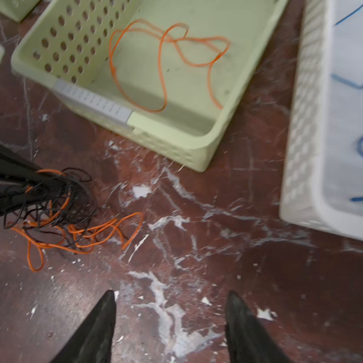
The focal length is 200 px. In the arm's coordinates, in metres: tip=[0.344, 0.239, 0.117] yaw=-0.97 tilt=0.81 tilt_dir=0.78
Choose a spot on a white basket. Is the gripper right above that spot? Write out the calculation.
White basket: pixel (302, 141)
Where the gripper would land: (186, 277)
Gap right in the image ≈ 0.100 m
Gap up in the image ≈ 0.096 m
Image right, in the arm's axes = (cos(yaw), sin(yaw)) = (cos(-0.97), sin(-0.97)) = (0.565, -0.825)
Image up, in the arm's axes = (-sin(yaw), cos(yaw)) = (0.825, 0.565)
Move = gap right × image right + gap up × image up = 0.100 × (0.565, -0.825) + 0.096 × (0.825, 0.565) = (0.136, -0.028) m
New position = tip + move = (0.344, 0.239) + (0.136, -0.028) = (0.480, 0.211) m
Distance to move = √(0.136² + (-0.028)²) = 0.139 m
Lined up (within 0.02 m)? 0.139 ≥ 0.02, so no
